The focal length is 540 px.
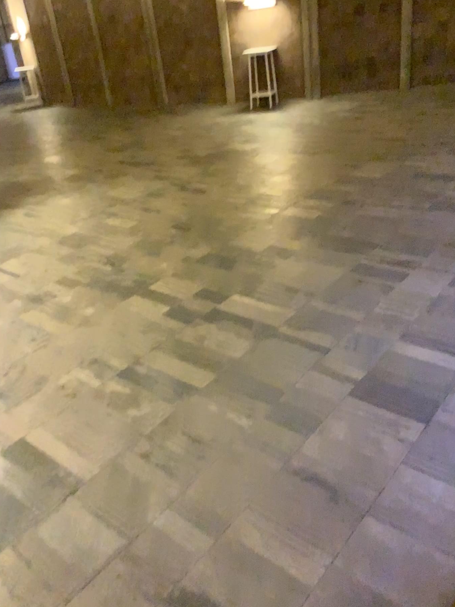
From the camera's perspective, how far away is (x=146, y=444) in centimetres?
290

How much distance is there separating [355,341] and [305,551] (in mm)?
1588

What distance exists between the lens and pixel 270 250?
499 centimetres

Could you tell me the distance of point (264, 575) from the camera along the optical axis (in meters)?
2.16

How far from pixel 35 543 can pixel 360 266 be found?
10.5 ft

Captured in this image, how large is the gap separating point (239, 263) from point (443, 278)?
171cm

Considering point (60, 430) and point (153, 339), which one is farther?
point (153, 339)

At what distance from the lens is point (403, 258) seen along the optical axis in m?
4.57

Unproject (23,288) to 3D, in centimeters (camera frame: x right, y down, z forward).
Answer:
(-187, -14, 490)

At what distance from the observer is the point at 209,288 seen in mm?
4451

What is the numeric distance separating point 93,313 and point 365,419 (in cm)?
237

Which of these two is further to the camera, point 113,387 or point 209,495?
point 113,387

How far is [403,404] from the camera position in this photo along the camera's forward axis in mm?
2934

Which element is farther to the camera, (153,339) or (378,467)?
(153,339)

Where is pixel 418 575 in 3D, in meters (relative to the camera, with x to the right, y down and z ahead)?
(0.73, 1.04, 2.07)

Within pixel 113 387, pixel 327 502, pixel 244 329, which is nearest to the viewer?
pixel 327 502

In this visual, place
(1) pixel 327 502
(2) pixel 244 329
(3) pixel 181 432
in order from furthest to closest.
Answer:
1. (2) pixel 244 329
2. (3) pixel 181 432
3. (1) pixel 327 502

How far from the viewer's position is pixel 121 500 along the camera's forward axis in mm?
2575

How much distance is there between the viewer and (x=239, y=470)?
2.67 m

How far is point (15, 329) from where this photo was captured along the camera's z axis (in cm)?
423

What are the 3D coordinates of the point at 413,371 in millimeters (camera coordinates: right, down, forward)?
(1097, 403, 3171)

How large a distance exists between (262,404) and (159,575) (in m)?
1.13

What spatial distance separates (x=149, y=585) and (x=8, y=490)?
99 centimetres
